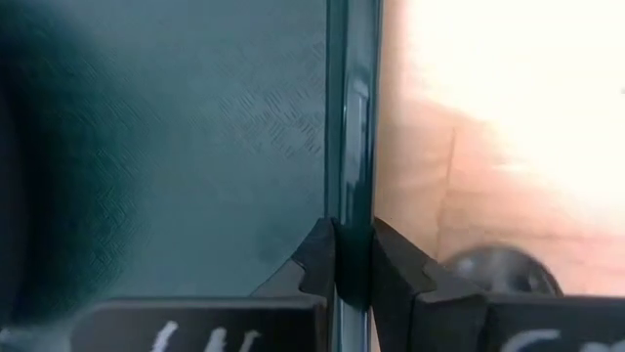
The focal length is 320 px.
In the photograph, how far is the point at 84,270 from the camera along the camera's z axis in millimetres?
154

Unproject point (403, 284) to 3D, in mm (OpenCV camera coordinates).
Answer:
(19, 22, 65)

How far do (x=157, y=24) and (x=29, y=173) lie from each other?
0.321ft

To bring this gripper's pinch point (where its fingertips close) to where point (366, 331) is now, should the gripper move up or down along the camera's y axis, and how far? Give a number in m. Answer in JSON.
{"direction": "down", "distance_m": 0.030}

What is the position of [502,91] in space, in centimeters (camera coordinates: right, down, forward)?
(5.7, -2.5, 9.4)

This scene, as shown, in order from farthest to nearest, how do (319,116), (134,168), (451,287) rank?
(134,168) > (319,116) > (451,287)

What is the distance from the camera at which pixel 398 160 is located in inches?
4.15

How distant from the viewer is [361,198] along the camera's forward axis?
9.5 cm

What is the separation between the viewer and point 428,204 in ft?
0.334

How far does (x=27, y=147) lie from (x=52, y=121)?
0.019 meters

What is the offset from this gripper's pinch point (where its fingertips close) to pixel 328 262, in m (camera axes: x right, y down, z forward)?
(-0.007, 0.002, -0.035)

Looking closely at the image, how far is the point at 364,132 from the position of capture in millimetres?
95

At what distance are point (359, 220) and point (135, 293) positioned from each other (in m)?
0.121

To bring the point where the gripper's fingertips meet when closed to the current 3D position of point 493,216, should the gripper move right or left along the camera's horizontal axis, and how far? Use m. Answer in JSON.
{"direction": "right", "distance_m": 0.045}

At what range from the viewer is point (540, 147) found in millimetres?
93

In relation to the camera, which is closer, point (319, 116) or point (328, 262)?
point (328, 262)

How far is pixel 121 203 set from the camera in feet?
0.476

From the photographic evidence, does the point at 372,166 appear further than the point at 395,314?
Yes

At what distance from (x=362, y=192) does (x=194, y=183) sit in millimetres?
78

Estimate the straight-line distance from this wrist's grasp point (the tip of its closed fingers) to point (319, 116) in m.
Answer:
0.043

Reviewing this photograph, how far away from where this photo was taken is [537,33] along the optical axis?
89 millimetres

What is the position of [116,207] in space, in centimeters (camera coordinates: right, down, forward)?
(-9.1, 1.5, 14.6)

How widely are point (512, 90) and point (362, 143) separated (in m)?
0.047

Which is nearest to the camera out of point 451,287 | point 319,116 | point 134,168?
point 451,287

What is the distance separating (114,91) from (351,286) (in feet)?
0.419

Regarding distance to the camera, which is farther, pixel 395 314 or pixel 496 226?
pixel 496 226

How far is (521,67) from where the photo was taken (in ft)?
0.299
